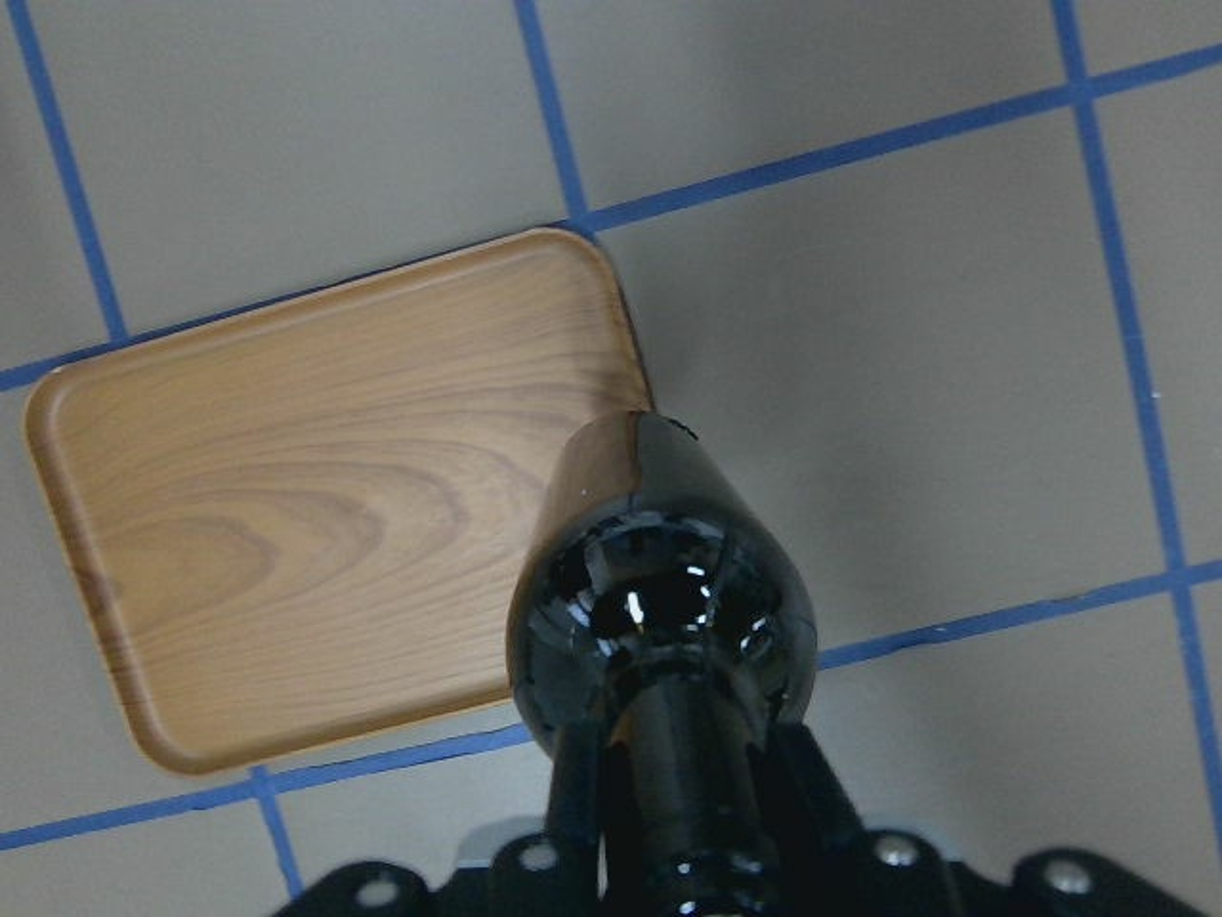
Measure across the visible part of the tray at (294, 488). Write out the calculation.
True size ≈ 22.7 cm
Edge pixels: (302, 296), (427, 718)
Size in pixels = sqrt((427 - 302)^2 + (718 - 296)^2) = 440 px
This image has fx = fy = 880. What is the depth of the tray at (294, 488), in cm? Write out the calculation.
Depth = focal length * true size / size in pixels = 880 * 22.7 / 440 = 45.4 cm
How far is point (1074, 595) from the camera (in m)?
0.446
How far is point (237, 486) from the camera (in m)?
0.455
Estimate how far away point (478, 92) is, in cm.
42.7
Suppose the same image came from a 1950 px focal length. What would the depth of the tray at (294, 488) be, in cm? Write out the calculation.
Depth = focal length * true size / size in pixels = 1950 * 22.7 / 440 = 100.6 cm
